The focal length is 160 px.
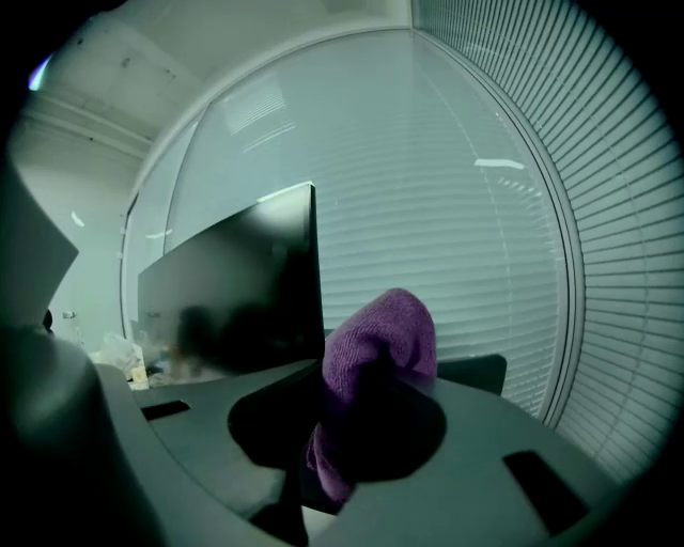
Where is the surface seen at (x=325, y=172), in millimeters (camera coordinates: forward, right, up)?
(314, -33, 225)

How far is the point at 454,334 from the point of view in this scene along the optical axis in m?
0.236

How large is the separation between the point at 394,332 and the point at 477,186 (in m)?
0.349

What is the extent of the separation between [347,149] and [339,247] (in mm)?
229

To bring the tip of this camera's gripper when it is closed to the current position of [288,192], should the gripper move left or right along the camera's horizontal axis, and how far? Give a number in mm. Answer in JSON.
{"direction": "left", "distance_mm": 38}

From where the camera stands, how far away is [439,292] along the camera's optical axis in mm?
248

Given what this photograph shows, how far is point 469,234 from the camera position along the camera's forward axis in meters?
0.239

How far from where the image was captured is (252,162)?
37.6 cm

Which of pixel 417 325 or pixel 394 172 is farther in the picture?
pixel 394 172

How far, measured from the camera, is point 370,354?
79 millimetres

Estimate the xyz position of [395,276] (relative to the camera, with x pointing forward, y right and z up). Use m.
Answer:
(0.267, 0.094, 0.000)

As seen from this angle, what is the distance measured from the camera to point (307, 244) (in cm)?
11.3

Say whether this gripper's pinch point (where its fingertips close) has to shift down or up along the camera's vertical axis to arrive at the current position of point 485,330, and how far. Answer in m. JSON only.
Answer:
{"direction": "down", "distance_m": 0.043}

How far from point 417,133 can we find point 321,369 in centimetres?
44.7

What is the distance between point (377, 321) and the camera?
83 millimetres

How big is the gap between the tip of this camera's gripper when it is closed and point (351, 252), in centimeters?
20.8

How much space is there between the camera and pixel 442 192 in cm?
25.3

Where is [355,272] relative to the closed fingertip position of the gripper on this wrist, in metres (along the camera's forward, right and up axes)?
(0.180, 0.033, 0.059)

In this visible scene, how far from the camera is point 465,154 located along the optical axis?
0.786 feet

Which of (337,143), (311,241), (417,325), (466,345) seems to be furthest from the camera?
(337,143)

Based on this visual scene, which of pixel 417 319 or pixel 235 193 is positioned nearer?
pixel 417 319

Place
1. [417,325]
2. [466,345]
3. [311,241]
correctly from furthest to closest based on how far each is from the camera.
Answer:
1. [466,345]
2. [311,241]
3. [417,325]

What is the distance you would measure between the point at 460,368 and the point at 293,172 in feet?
1.648

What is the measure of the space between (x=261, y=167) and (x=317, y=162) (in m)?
0.175

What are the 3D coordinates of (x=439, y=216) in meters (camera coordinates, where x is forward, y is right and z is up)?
(0.253, 0.177, 0.107)

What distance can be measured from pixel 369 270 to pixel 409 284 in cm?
7.3
